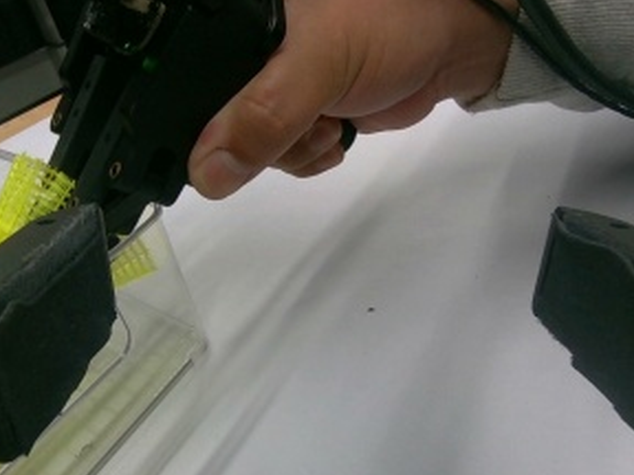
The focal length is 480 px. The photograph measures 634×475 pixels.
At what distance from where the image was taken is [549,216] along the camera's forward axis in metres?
0.257

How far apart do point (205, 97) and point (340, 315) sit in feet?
0.388

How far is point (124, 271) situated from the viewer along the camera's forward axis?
6.21 inches

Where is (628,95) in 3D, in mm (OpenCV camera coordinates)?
(133, -61, 212)

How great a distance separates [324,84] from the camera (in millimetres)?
148

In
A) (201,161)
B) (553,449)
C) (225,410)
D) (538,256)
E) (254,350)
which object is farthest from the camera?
(538,256)

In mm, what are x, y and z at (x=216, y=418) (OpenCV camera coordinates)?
(-40, 71, 184)

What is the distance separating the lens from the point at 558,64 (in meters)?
0.193

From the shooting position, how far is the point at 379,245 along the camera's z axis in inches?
9.98

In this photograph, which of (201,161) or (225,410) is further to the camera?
(225,410)

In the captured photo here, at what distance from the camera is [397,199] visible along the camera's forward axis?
0.930 ft

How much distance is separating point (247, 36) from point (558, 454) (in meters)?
0.167

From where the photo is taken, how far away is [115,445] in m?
0.179

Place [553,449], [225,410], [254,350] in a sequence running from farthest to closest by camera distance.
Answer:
[254,350] > [225,410] > [553,449]

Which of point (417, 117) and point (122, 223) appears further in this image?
point (417, 117)

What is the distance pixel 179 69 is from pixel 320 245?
14.1cm

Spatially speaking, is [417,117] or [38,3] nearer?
[417,117]

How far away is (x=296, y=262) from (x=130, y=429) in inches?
4.37

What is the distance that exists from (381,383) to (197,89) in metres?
0.129

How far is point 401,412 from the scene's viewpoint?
7.06 inches

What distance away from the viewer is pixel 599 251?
0.083 metres

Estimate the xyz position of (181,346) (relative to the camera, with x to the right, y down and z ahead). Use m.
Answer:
(-0.058, 0.046, 0.200)

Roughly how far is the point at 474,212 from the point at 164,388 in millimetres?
182
